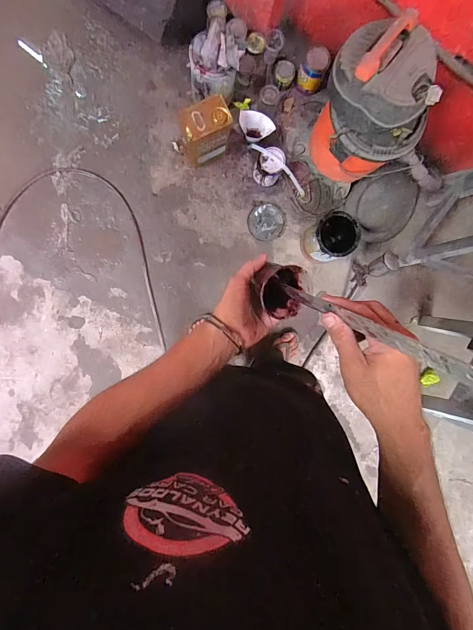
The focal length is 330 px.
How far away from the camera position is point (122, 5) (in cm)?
106.7

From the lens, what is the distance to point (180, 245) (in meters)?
1.304

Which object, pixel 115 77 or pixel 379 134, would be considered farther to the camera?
pixel 115 77

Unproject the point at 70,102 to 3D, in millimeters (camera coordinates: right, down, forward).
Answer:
(-580, -746, 1162)

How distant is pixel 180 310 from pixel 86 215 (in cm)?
50.1

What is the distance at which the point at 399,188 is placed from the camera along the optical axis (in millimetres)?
1300

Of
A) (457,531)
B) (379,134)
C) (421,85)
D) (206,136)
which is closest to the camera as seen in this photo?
(421,85)

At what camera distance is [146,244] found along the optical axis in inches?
50.53

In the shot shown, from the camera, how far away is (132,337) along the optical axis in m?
1.310

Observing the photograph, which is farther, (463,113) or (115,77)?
(115,77)

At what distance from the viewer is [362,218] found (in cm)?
136.0

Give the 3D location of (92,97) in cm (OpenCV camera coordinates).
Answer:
(-50.8, -76.8, 117.3)

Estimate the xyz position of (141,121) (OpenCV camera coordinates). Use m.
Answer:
(-0.348, -0.707, 1.214)

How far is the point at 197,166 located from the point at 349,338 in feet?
3.631

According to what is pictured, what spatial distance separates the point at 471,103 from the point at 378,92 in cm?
42.2

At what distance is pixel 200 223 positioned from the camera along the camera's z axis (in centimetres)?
130.6

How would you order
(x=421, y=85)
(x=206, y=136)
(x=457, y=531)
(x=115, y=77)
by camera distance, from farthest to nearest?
(x=457, y=531), (x=115, y=77), (x=206, y=136), (x=421, y=85)

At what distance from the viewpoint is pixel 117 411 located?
36.3 centimetres

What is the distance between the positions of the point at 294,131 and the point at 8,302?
1.248 m

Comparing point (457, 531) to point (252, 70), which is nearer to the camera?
point (252, 70)

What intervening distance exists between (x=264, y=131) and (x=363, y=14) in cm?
41.5

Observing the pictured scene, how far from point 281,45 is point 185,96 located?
38.1 centimetres

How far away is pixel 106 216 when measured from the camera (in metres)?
1.253
